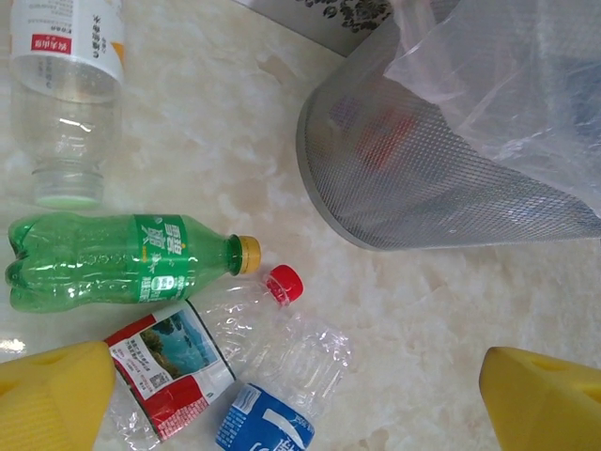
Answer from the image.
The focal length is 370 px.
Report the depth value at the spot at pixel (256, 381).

The depth is 0.318m.

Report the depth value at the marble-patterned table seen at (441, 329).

The depth is 0.447m.

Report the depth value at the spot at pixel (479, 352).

The depth is 0.477m.

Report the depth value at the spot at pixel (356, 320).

The depth is 0.384m.

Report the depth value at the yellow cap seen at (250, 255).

The depth is 0.285m.

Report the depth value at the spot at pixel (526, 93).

The depth is 0.171m.

